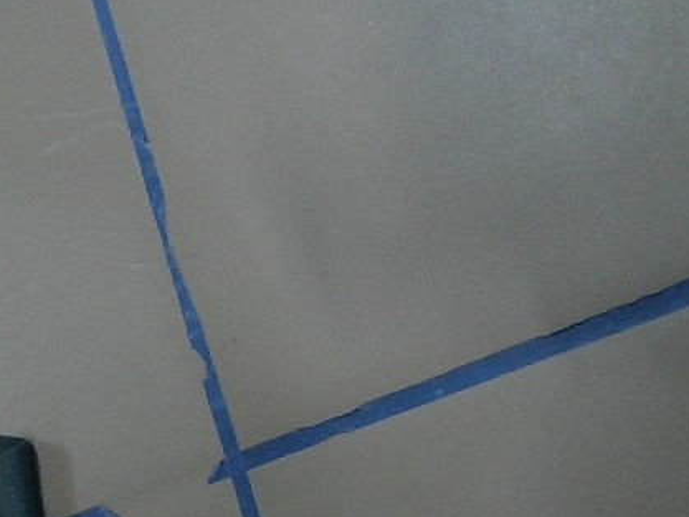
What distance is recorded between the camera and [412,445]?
0.339m

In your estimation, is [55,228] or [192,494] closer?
[192,494]

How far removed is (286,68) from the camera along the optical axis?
1.257 ft

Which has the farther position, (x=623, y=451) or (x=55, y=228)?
(x=55, y=228)

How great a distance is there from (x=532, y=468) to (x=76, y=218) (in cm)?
28.1

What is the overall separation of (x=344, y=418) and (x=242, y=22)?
0.207 meters

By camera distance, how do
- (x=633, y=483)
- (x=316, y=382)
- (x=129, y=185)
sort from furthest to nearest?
1. (x=129, y=185)
2. (x=316, y=382)
3. (x=633, y=483)

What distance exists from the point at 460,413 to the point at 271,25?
0.697 feet

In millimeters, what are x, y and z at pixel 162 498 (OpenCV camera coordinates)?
(-94, 124, 395)

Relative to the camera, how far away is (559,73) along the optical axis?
0.324 meters

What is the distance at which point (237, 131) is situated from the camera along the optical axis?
1.289 feet

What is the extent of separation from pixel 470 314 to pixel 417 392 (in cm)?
4.2

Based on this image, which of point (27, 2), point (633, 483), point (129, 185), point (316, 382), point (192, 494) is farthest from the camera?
point (27, 2)

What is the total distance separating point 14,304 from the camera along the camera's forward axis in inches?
17.76

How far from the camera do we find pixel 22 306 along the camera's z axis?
448 mm

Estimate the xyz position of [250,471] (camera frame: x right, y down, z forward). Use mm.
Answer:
(-46, 105, 373)

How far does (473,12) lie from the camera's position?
13.51 inches

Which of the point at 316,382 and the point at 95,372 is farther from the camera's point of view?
the point at 95,372

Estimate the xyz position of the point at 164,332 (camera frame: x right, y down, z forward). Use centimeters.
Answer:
(-9.5, 3.9, 40.2)

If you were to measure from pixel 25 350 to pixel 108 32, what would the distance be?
0.618 feet

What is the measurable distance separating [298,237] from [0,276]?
20.2 centimetres

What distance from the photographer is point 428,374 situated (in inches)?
13.31

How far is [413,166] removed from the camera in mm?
350
